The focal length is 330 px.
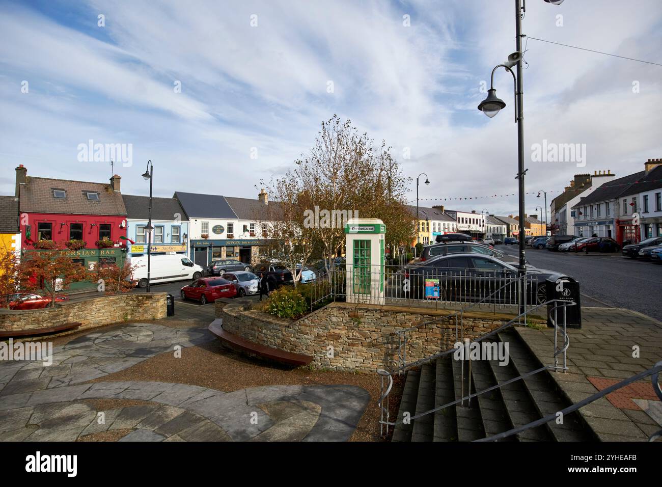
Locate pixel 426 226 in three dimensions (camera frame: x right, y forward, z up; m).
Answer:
(19.26, 65.69, 3.34)

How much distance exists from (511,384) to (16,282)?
1640 centimetres

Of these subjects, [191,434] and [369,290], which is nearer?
[191,434]

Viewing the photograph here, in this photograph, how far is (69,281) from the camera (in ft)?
42.5

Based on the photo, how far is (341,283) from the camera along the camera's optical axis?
29.8 feet

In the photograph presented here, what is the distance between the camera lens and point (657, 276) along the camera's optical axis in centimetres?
1436

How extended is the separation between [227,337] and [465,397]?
6914 mm

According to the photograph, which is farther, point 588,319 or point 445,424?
point 588,319

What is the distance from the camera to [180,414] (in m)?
5.98

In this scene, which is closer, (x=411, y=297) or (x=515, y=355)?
(x=515, y=355)

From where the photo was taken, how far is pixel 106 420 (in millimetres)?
5832

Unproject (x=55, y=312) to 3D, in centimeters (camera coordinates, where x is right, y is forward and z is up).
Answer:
(-1016, 1202, -255)

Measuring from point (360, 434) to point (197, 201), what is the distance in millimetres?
38553

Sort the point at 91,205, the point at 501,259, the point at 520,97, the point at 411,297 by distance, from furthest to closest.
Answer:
the point at 91,205, the point at 501,259, the point at 411,297, the point at 520,97

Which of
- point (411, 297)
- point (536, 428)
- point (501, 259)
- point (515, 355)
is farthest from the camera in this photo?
point (501, 259)

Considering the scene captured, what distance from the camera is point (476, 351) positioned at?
22.2ft

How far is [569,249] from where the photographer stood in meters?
32.6

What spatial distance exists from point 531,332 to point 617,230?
42.8 meters

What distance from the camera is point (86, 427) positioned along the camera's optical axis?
18.4 feet

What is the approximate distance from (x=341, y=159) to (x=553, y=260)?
19213 millimetres

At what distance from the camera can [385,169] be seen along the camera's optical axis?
16.5 m

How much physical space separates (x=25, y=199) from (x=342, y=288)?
31943mm

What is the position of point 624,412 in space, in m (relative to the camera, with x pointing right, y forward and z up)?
(3.35, 3.73, -1.93)
